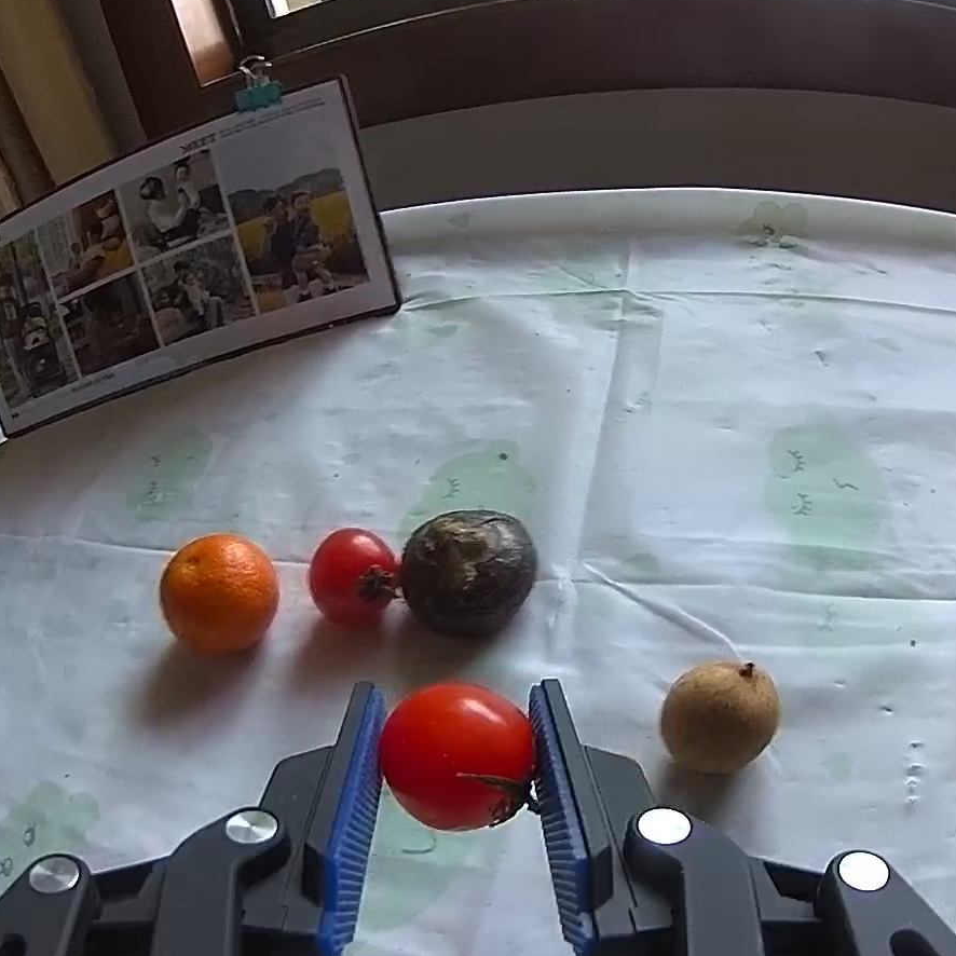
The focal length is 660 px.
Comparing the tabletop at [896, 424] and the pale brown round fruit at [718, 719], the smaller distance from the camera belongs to the pale brown round fruit.
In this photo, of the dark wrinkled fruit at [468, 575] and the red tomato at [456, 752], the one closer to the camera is the red tomato.
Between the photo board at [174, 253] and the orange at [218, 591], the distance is 256 mm.
